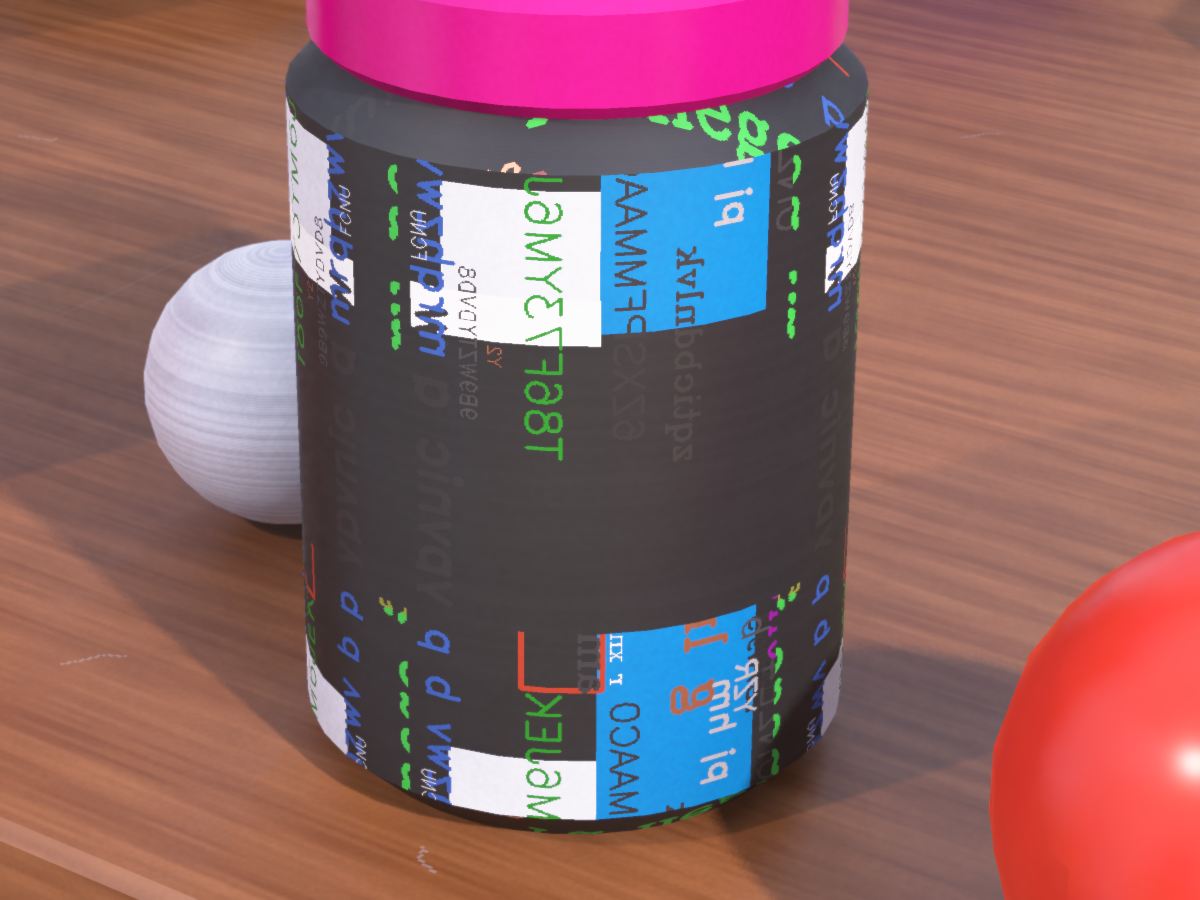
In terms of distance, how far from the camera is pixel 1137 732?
0.328 metres

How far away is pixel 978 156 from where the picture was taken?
62.9 cm

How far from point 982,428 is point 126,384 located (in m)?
0.143

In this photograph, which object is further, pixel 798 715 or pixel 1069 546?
pixel 1069 546

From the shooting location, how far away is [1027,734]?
1.122ft

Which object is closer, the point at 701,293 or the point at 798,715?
the point at 701,293

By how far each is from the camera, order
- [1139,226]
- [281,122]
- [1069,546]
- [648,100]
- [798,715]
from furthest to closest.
[281,122]
[1139,226]
[1069,546]
[798,715]
[648,100]

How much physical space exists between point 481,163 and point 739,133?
0.030 metres

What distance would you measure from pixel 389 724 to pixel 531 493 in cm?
4.2

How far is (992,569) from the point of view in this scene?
0.469 m

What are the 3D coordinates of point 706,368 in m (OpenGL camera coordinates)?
(0.013, 0.010, -0.371)

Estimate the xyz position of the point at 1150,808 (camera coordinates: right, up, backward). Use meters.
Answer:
(0.057, -0.037, -0.325)

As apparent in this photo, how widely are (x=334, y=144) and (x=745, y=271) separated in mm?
51

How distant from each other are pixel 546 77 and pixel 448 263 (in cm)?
2.5

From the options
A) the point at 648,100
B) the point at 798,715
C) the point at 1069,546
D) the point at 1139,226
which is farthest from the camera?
the point at 1139,226

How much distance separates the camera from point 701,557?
382mm

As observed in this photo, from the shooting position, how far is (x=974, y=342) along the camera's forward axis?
545 mm

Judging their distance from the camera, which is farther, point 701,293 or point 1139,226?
point 1139,226

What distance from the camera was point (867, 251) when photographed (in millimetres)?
583

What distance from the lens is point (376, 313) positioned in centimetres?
37.4

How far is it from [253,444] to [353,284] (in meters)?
0.086

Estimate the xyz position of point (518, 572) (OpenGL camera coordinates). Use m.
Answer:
(-0.010, -0.015, -0.380)

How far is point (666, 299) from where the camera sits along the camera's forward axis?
365 mm
